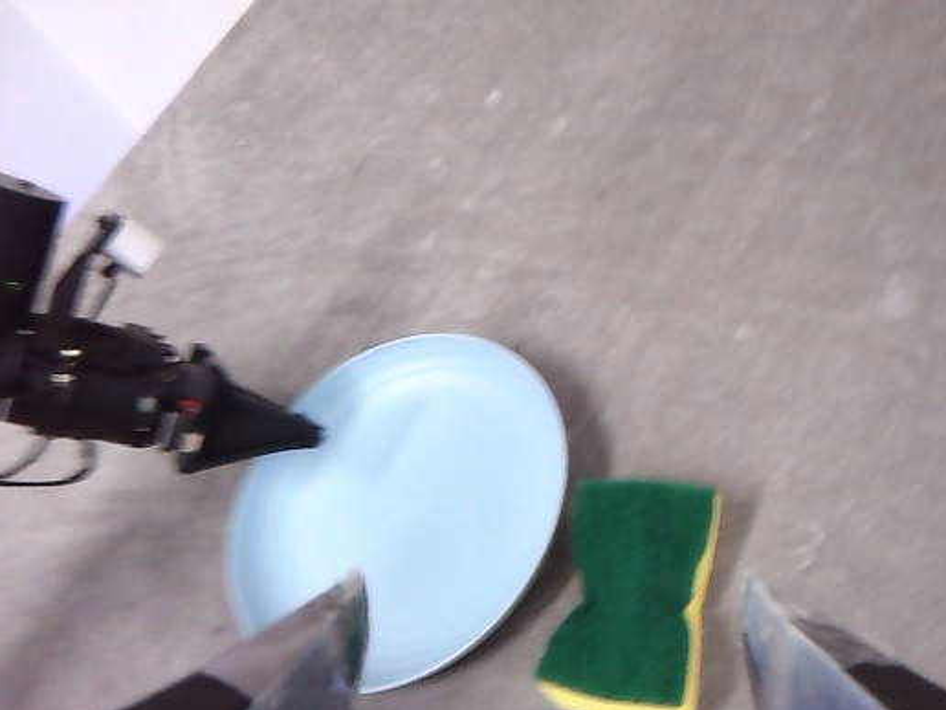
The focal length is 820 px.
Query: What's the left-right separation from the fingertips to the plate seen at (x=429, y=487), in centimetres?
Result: left 7.0
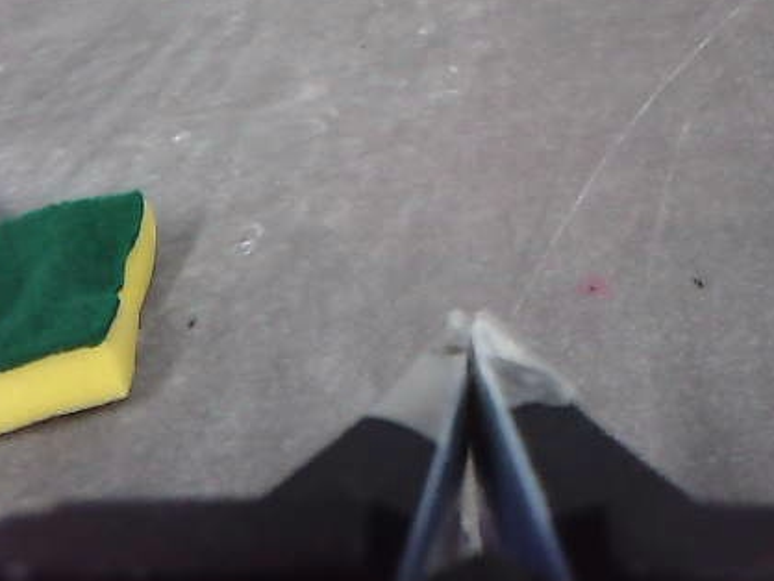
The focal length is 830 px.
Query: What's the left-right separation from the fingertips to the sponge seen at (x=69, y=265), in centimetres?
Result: left 15.6
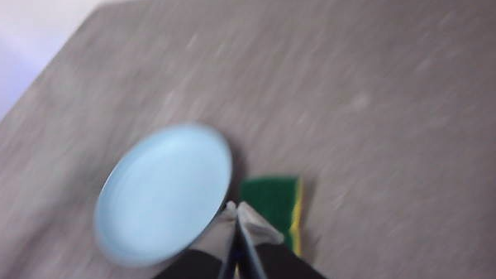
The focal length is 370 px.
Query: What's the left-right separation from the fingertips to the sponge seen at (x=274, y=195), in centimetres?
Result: right 4.0
